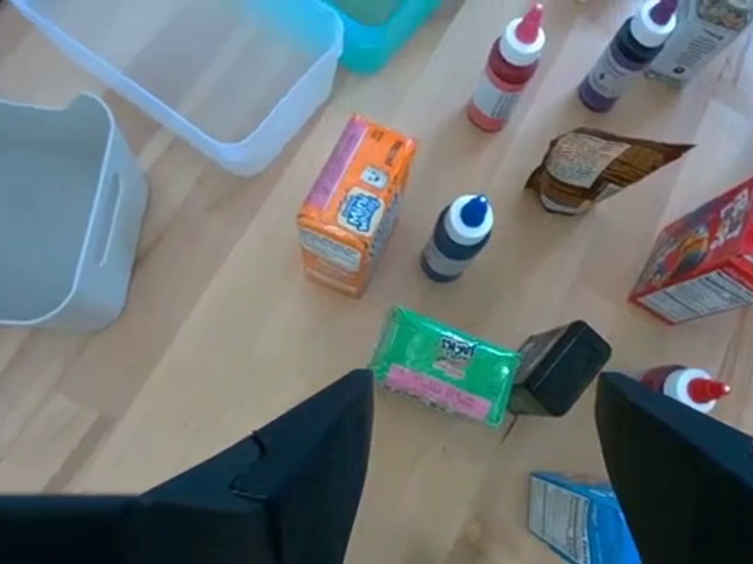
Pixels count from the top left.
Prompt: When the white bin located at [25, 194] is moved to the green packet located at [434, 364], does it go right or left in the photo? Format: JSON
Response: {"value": "right"}

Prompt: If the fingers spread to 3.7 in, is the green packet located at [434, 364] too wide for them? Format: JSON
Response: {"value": false}

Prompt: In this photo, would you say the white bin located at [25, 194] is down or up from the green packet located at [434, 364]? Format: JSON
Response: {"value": "up"}

